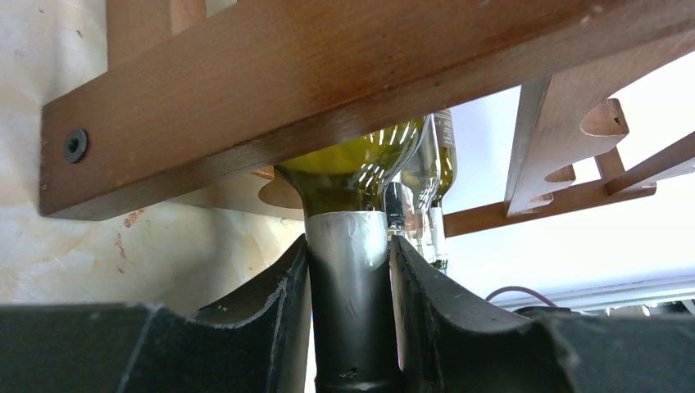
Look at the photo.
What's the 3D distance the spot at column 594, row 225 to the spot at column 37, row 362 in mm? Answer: Best guess: 777 mm.
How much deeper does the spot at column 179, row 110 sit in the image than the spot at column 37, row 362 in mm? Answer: by 39 mm
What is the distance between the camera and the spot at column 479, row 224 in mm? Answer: Around 435 mm.
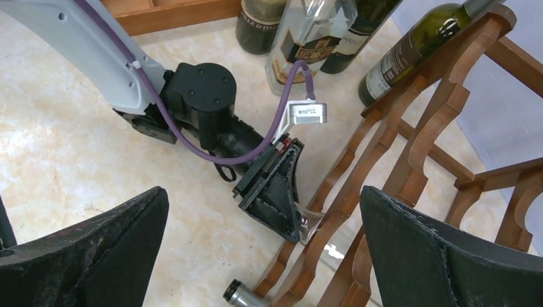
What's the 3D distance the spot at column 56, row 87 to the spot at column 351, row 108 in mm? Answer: Best guess: 457 mm.
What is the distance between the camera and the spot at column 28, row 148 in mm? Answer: Around 428 mm.
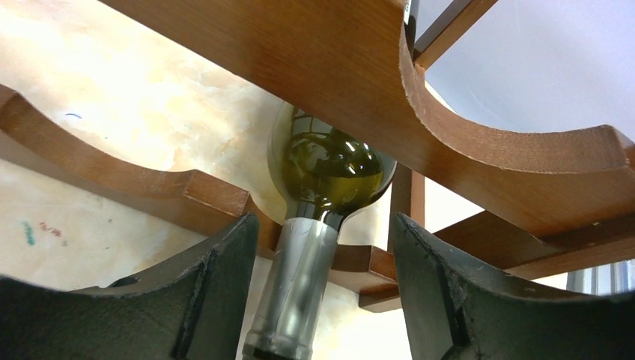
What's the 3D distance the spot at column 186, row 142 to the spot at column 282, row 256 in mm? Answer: Best guess: 97 mm.
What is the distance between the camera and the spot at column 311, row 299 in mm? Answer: Around 139 mm.
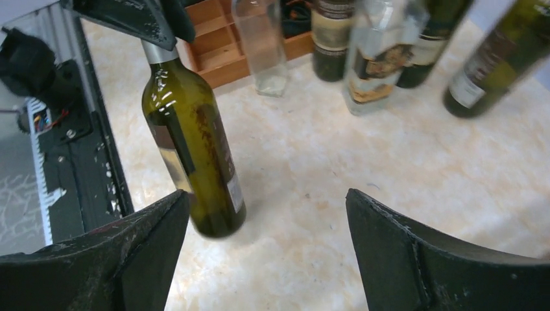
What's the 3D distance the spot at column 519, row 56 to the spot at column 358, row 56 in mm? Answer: Best guess: 183 mm.
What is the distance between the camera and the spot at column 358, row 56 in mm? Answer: Around 370 mm.
